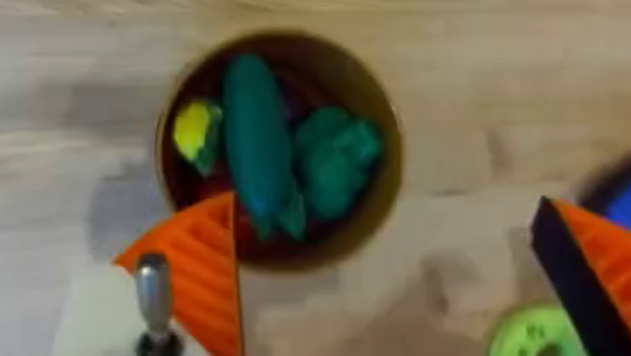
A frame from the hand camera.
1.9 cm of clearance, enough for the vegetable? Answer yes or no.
no
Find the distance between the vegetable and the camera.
32.6 cm
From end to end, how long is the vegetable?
10.1 cm
